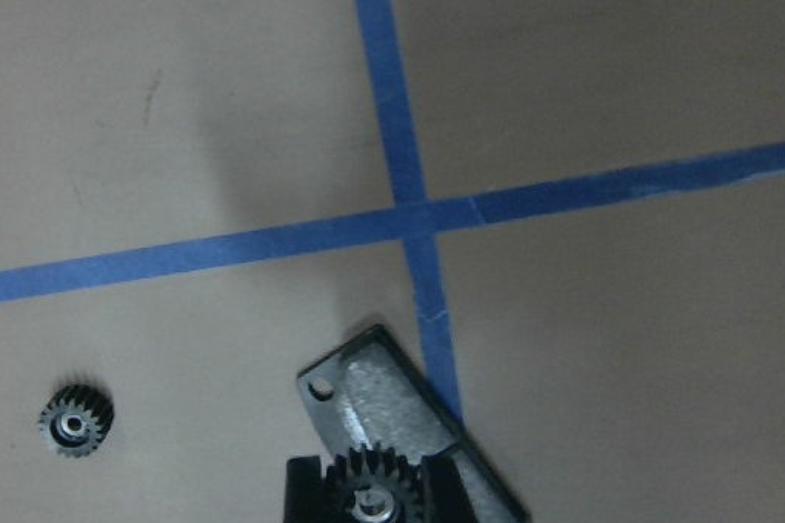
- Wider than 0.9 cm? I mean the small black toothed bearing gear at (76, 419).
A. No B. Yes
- B.
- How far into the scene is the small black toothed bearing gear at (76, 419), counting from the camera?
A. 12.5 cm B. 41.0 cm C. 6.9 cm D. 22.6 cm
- D.
